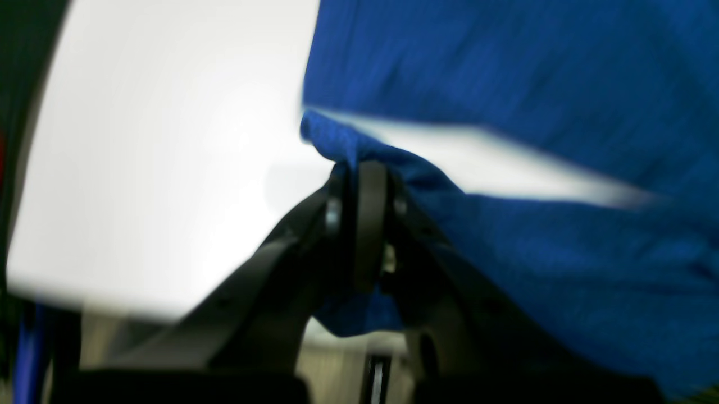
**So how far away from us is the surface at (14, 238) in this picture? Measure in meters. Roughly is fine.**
0.15

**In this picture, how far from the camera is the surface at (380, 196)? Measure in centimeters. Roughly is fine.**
10

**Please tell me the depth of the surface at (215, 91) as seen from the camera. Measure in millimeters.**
159

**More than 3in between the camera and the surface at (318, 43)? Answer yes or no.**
Yes

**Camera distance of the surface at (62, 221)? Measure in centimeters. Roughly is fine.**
15

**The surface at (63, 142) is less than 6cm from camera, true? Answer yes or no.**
No

